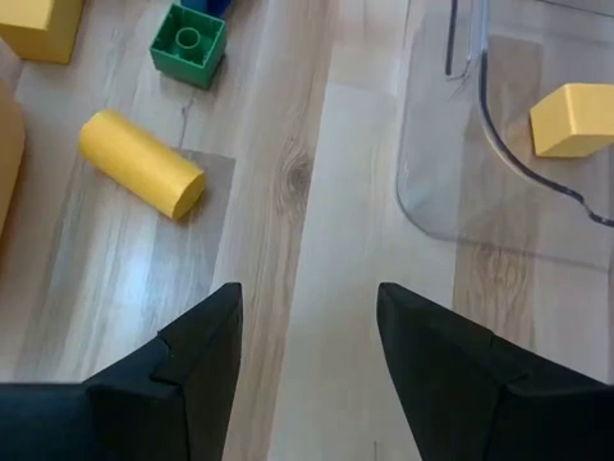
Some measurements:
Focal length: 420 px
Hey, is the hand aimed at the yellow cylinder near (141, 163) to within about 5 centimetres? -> no
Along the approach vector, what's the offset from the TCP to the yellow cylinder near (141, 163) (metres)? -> 0.109 metres
